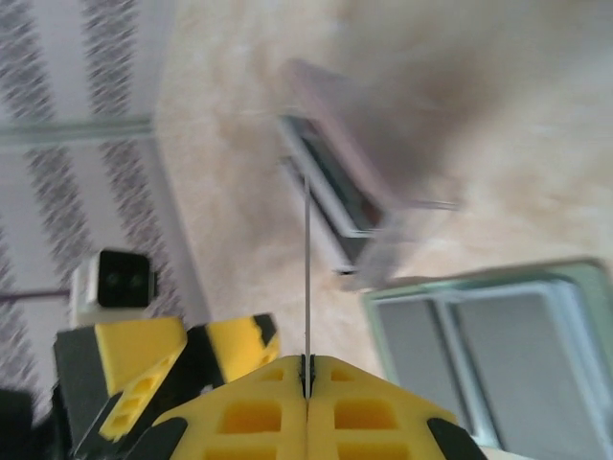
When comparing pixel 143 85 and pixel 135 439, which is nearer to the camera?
pixel 135 439

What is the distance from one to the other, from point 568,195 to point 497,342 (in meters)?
0.084

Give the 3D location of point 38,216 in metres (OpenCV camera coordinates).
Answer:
(-0.511, -0.034, 0.712)

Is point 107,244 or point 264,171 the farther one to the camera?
point 107,244

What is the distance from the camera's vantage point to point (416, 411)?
6.4cm

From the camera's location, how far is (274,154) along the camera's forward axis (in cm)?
37.5

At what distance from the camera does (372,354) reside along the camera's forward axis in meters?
0.312

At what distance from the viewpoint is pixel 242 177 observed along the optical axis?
454 millimetres

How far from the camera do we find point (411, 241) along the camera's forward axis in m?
0.247

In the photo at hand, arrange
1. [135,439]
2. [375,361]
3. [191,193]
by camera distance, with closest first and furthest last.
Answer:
[135,439] → [375,361] → [191,193]

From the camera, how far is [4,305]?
65.5cm

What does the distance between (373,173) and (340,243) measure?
2.79 inches

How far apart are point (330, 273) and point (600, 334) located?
20.7 cm

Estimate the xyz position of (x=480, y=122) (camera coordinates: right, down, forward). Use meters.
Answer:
(0.087, -0.056, 0.187)

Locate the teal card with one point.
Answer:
(306, 249)

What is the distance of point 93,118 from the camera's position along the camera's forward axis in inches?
30.40

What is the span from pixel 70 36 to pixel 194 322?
0.545m

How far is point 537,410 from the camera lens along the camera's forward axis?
0.613 ft
